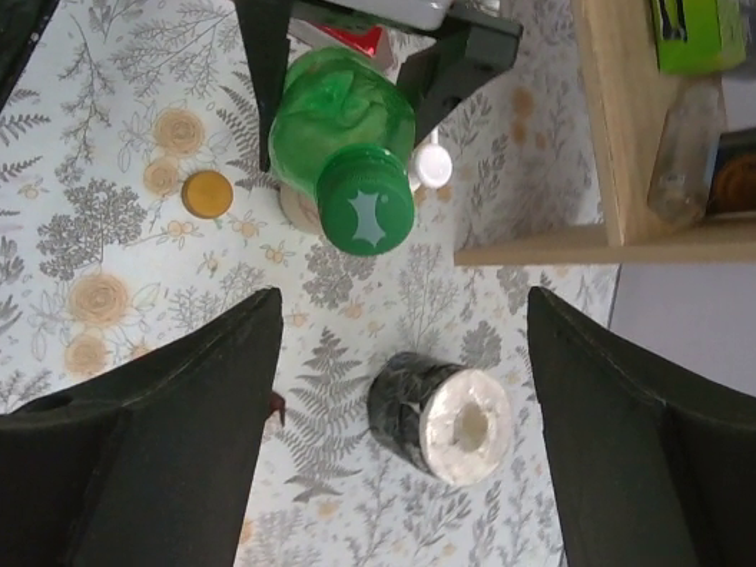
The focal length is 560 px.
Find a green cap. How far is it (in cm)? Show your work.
Location: (365, 201)
Endpoints: (350, 146), (377, 253)
Size in the image = sqrt((377 - 350)^2 + (253 - 146)^2) = 110 px
Real size: about 3.6 cm
Depth = focal length * real size / size in the image = 560 * 3.6 / 110 = 18.3 cm
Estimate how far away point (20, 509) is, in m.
0.055
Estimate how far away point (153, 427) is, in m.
0.075
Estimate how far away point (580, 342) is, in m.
0.104
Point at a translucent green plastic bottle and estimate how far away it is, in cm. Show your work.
Location: (342, 131)
Endpoints: (269, 150), (409, 152)
Size in the image = sqrt((409 - 269)^2 + (152 - 150)^2) = 140 px
Real size: about 5.5 cm
Depth = focal length * real size / size in the image = 560 * 5.5 / 140 = 22.0 cm
